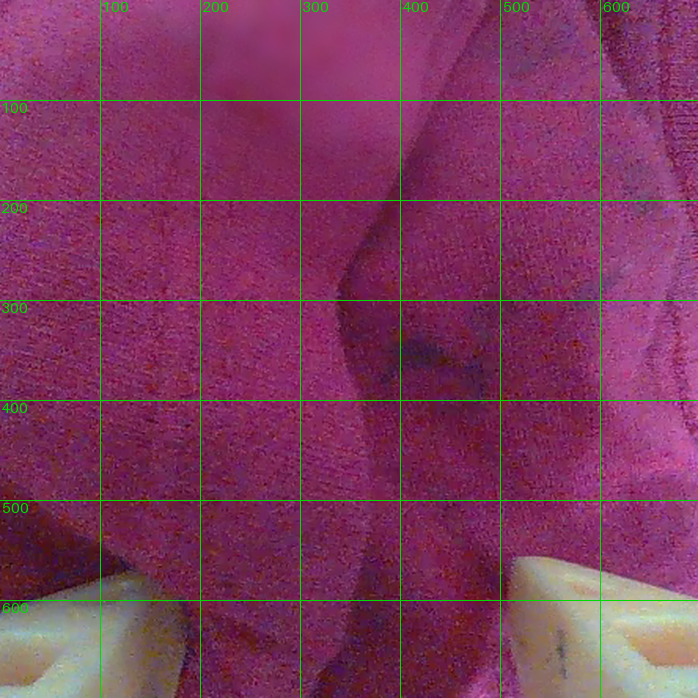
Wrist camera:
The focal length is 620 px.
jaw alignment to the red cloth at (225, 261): Left by 0.02 m and up by 0.05 m.
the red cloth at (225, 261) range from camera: 0.08 m.
